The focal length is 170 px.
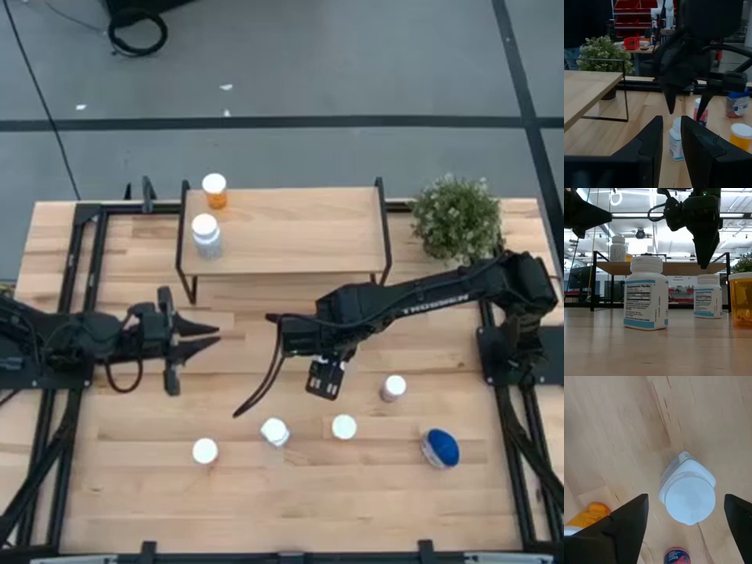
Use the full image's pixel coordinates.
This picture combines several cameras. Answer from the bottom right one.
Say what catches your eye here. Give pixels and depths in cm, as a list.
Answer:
- white bottle (687, 489): 12.3 cm

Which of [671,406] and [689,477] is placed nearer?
[689,477]

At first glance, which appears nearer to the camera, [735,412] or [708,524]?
[735,412]

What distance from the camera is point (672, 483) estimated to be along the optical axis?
126 millimetres

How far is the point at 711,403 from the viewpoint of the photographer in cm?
18.4

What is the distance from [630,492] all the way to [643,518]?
0.419 feet

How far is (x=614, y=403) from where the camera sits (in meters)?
0.191

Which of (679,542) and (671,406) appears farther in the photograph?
(679,542)

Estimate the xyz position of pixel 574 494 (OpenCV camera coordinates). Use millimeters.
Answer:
(-104, 31, 221)

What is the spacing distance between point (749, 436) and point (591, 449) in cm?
18.7

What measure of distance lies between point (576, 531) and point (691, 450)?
14.4 centimetres

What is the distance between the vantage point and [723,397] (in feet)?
0.596

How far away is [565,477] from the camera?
0.216 metres

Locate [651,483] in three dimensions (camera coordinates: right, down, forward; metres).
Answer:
(-0.008, 0.017, 0.212)

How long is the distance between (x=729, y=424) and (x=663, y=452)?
8.3cm

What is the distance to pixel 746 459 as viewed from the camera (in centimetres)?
19.8

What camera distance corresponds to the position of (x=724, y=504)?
0.337 feet

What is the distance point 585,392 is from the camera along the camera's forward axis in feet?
0.624
